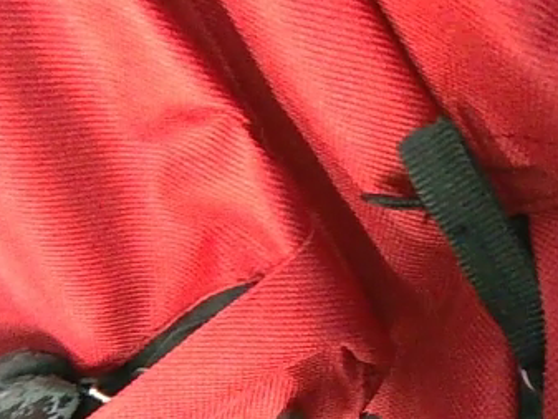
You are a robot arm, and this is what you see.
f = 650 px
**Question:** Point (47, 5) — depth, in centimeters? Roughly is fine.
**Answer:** 12 centimeters

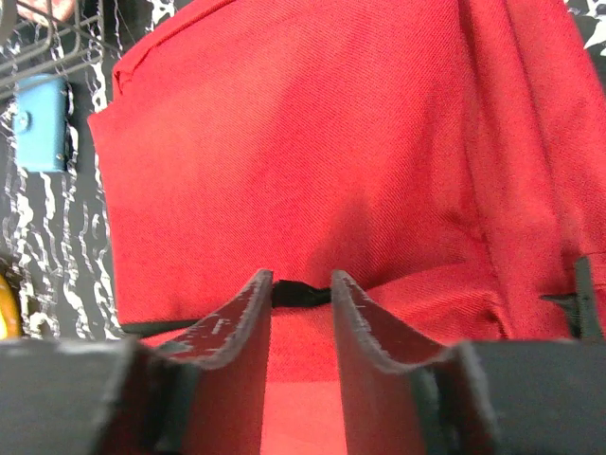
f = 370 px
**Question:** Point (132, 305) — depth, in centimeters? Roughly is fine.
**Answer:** 26 centimeters

